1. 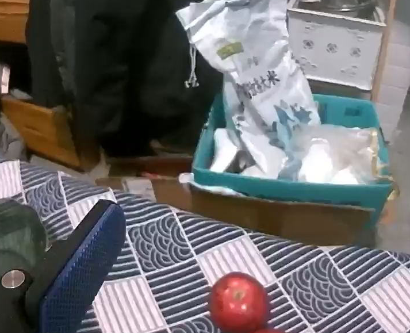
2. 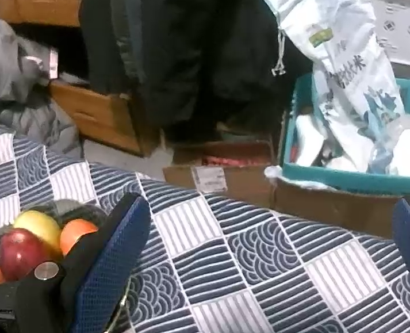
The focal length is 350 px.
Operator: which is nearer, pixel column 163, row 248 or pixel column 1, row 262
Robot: pixel column 1, row 262
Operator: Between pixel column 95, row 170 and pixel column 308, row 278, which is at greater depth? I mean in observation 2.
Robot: pixel column 95, row 170
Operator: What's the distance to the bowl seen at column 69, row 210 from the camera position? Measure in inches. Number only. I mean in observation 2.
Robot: 19.0
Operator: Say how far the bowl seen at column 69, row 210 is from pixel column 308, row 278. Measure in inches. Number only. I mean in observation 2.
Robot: 13.1
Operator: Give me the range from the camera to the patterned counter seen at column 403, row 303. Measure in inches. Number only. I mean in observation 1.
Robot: 14.7
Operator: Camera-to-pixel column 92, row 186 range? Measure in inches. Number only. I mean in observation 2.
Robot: 21.2
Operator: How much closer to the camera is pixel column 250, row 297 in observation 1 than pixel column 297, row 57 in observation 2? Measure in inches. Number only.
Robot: 9.8
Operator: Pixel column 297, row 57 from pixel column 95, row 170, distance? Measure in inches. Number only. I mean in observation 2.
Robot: 16.0
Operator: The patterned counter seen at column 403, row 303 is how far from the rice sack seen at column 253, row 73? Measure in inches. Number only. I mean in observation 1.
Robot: 18.3
